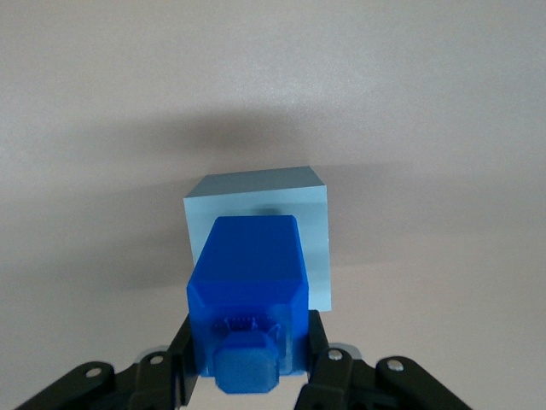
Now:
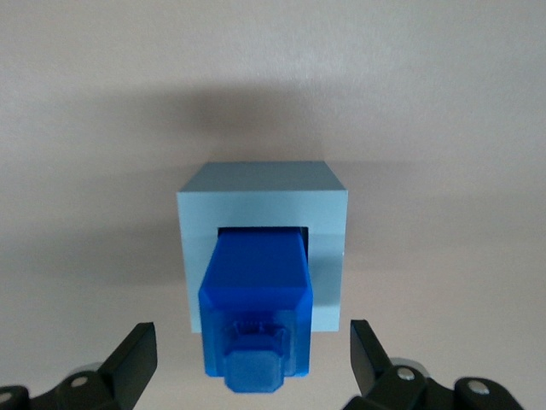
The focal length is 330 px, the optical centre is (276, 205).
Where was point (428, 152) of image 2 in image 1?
[402, 161]
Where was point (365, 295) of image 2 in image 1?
[355, 292]
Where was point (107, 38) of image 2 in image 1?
[122, 77]
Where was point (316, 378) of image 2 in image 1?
hidden
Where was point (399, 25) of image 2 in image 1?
[368, 56]
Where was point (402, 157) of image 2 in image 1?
[379, 167]
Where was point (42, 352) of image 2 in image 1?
[62, 358]
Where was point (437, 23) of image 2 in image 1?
[399, 53]
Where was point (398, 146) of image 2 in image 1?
[375, 157]
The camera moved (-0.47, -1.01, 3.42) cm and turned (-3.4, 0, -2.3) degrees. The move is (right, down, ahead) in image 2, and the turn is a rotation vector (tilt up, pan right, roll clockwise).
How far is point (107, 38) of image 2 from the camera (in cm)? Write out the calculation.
Same point in image 1: (122, 77)
Lens distortion: small
Corrected for the turn = (122, 77) rotated by (3.4, 0, 2.3) degrees = (124, 48)
Disparity in x = 124 − 107 = 17 px
Pixels from centre = 124 − 276 = -152 px
Depth = (focal length × move right − pixels from centre × move ahead) / disparity = (330 × (-0.47) − (-152) × 3.42) / 17 = (-155.1 − (-519.84)) / 17 = 364.74 / 17 = 21.5 cm
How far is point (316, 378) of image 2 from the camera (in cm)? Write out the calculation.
Same point in image 1: hidden, so can't triangulate
Depth by eye ≈ 31.4 cm
